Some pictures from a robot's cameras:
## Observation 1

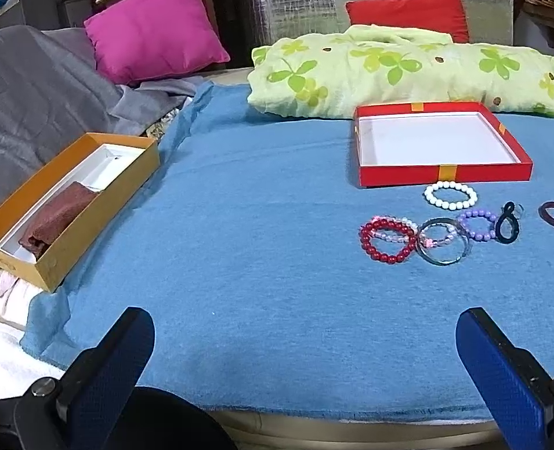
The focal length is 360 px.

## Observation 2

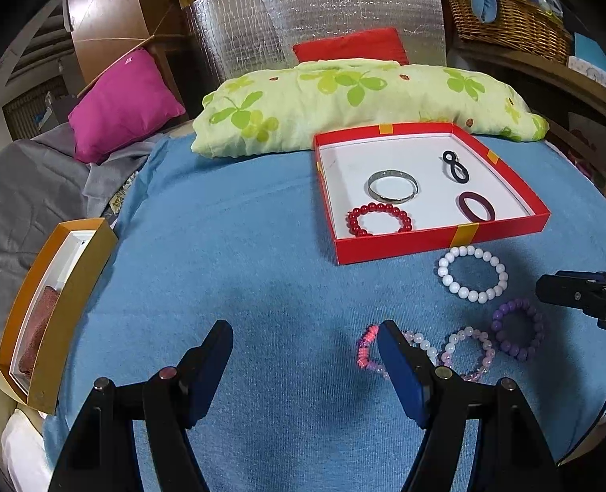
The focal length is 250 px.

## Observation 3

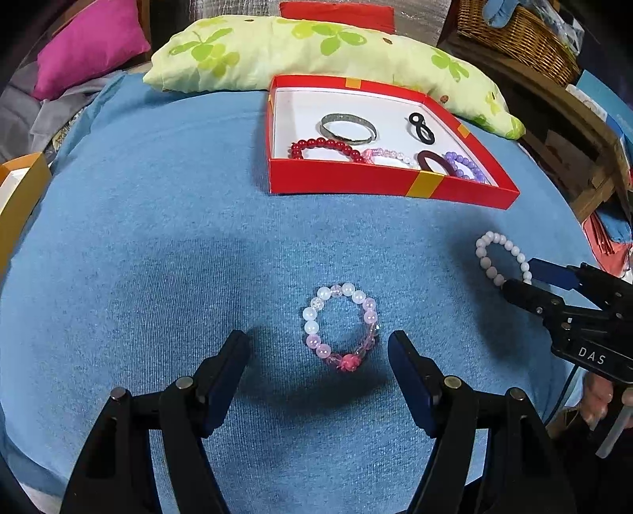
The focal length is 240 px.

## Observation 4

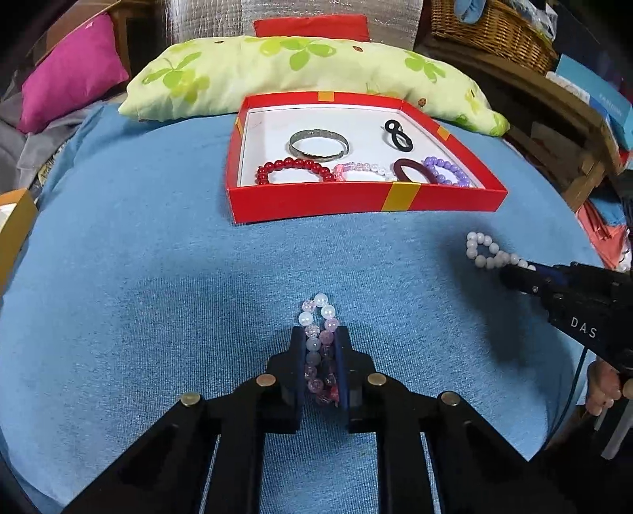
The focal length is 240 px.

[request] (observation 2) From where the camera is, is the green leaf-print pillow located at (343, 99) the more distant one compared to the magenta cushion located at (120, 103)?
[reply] Nope
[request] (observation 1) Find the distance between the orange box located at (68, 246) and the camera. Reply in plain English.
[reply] 469mm or so.
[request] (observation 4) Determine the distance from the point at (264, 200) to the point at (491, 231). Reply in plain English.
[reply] Straight line: 204mm.
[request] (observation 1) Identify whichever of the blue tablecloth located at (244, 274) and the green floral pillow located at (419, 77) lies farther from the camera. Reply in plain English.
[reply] Probably the green floral pillow.
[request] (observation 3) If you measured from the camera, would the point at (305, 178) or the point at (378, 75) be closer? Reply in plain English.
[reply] The point at (305, 178) is nearer.
